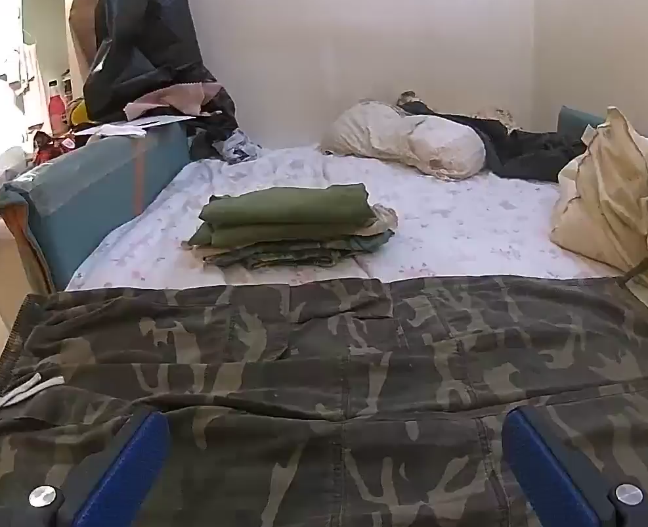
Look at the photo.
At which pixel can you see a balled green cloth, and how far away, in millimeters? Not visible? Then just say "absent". absent
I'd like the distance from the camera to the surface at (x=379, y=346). 452mm, roughly.
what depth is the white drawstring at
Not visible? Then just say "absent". The camera is 334mm from the white drawstring.
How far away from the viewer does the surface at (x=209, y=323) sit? That's 492mm.
